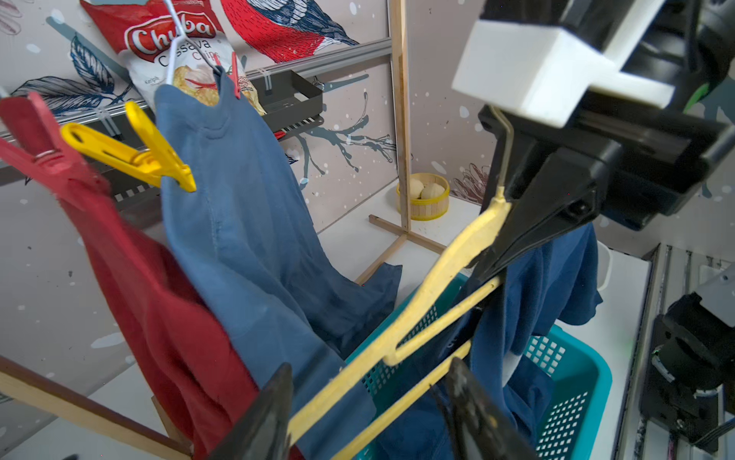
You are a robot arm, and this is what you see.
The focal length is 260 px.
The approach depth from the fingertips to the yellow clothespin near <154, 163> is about 2.5 inches.
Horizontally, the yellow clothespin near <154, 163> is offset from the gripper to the left.
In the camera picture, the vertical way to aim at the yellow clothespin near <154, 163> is up.
